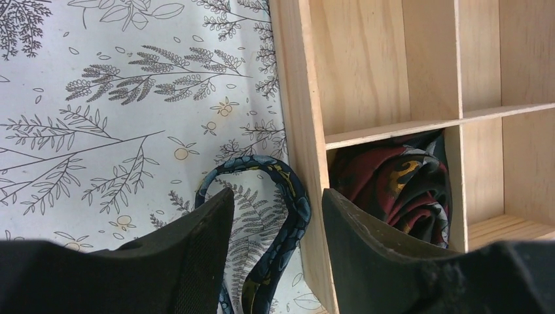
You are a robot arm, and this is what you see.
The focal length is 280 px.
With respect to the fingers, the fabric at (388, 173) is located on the right.
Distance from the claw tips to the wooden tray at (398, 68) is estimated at 0.158 m.
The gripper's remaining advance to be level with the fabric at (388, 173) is 0.021 m.
